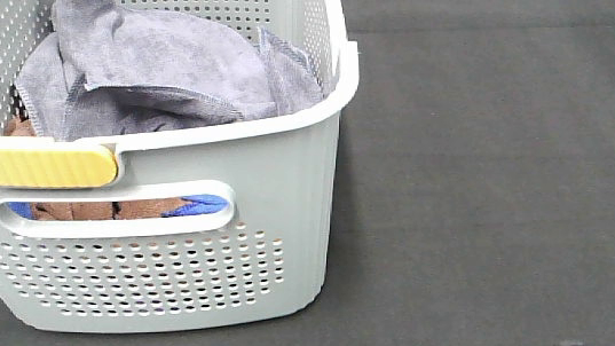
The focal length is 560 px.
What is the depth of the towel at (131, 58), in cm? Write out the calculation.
Actual size ≈ 22.3 cm
Edge pixels: (22, 69), (287, 43)
Size in pixels = sqrt((287 - 22)^2 + (69 - 43)^2) = 266 px
Distance = focal length * actual size / size in pixels = 560 * 22.3 / 266 = 46.9 cm
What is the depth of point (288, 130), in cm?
26.7
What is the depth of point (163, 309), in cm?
38.0
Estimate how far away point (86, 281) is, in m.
0.35
